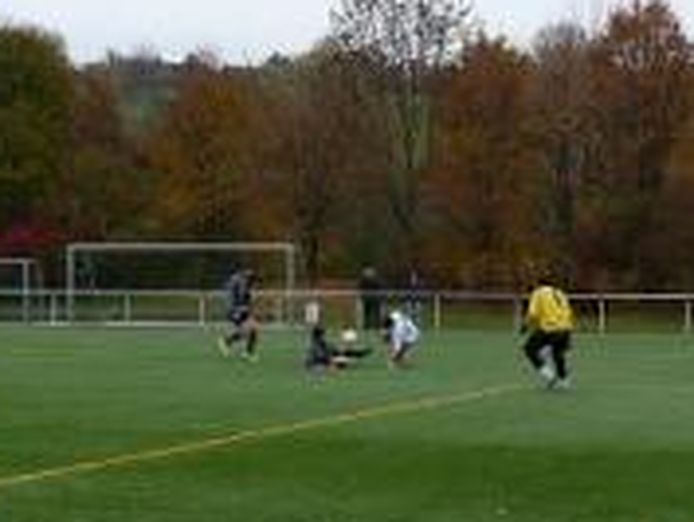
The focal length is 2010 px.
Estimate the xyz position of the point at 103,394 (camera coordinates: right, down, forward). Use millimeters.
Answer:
(-2834, 1572, 24095)

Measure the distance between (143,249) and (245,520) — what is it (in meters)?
41.8

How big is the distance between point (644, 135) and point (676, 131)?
36.4 inches

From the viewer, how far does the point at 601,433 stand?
18.4 metres

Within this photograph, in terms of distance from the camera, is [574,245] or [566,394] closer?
[566,394]

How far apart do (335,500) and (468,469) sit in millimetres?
2211

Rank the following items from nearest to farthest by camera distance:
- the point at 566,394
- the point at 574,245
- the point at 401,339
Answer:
1. the point at 566,394
2. the point at 401,339
3. the point at 574,245

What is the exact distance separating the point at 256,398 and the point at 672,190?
1245 inches

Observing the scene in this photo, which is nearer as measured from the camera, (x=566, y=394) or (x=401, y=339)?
(x=566, y=394)

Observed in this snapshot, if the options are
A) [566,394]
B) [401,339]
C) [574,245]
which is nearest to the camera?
[566,394]

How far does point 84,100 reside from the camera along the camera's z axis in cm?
7577

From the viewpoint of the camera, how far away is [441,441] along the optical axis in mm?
17513

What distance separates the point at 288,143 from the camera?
63.2 meters

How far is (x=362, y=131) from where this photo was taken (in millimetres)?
61578

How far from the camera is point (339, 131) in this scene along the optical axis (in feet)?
204

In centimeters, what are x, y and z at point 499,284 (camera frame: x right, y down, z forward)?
(431, 66, 5661)

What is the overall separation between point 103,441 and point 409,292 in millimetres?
32659

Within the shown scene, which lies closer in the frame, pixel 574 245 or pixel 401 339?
pixel 401 339

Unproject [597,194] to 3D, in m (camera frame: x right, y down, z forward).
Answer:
(7.12, -1.90, 56.90)

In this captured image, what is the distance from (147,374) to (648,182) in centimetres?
3096

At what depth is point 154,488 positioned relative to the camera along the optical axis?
14.0m

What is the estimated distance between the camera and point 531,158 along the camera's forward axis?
57871 mm

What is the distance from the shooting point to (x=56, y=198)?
72.2 m
